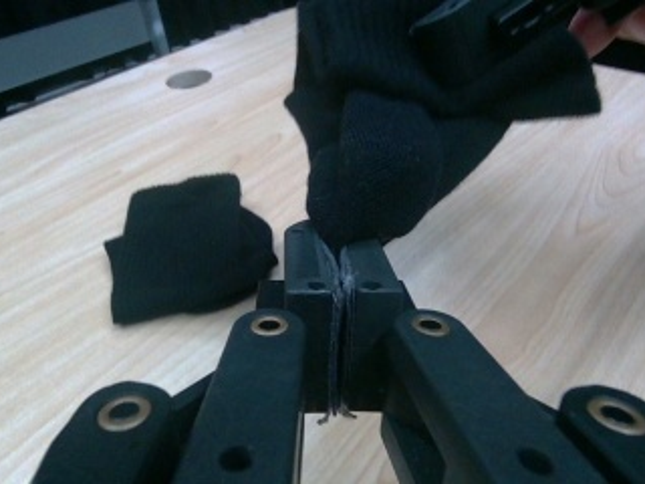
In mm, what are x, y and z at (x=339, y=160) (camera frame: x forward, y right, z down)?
(119, 4, -22)

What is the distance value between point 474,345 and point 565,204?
0.252 meters

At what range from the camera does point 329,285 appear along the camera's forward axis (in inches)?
3.34

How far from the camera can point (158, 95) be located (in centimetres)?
43.3

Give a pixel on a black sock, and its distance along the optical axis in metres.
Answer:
[402, 122], 0.122 metres

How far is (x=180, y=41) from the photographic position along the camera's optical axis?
2.084 metres

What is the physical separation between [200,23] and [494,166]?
87.25 inches

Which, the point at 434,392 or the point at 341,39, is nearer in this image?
the point at 434,392

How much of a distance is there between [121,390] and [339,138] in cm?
8.8

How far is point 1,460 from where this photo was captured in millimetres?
174

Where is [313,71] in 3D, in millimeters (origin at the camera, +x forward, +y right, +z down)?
(129, -3, -50)

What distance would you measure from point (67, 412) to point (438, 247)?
211 mm

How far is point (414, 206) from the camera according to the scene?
0.382 feet

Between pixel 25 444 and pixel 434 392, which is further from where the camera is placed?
pixel 25 444

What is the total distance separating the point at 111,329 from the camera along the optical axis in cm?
22.2

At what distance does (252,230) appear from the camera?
9.80 inches

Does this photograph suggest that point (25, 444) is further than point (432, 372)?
Yes

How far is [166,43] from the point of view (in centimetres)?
163.4
